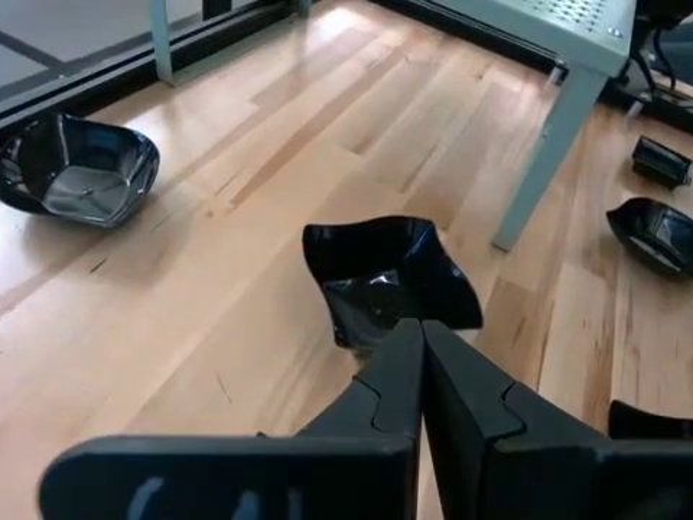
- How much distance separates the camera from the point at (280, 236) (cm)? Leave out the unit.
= 31.6
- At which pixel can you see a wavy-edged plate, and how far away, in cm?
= (390, 275), 30.5 centimeters
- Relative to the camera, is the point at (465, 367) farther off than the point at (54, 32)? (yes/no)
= no
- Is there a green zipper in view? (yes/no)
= no
